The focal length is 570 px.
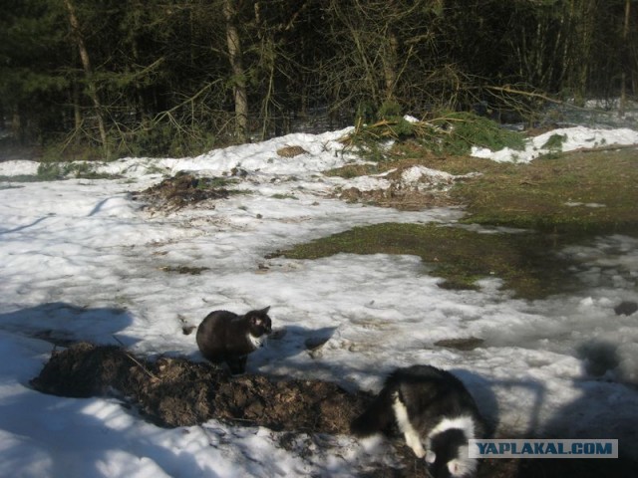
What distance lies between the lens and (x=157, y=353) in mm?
4930

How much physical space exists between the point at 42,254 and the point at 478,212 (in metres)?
6.68

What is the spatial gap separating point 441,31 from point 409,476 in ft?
52.2

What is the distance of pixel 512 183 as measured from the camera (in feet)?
36.7

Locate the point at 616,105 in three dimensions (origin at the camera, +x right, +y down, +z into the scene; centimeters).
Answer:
(1255, -566, 2411)

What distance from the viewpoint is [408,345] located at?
16.2 feet

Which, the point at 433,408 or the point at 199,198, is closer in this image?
the point at 433,408

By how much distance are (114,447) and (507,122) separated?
66.7 feet

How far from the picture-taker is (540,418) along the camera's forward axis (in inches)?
150

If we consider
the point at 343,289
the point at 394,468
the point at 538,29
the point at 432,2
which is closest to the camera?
the point at 394,468

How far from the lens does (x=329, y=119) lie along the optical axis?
1992 centimetres

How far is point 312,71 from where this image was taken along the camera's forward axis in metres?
17.5

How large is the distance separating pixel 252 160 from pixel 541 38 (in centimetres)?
1210

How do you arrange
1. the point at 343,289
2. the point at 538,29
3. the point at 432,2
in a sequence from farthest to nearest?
the point at 538,29
the point at 432,2
the point at 343,289

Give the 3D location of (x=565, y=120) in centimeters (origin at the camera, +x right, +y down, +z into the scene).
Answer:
(776, -372, 1798)

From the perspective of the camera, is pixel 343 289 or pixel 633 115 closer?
pixel 343 289

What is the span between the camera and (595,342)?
4738mm

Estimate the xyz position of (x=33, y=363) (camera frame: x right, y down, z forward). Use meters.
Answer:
(-2.22, 0.97, 4.44)

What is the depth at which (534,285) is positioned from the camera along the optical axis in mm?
6094

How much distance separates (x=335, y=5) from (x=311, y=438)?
15352 millimetres

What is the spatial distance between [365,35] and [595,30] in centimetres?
1169

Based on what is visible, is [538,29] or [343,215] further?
[538,29]

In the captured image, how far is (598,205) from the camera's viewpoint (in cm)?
939
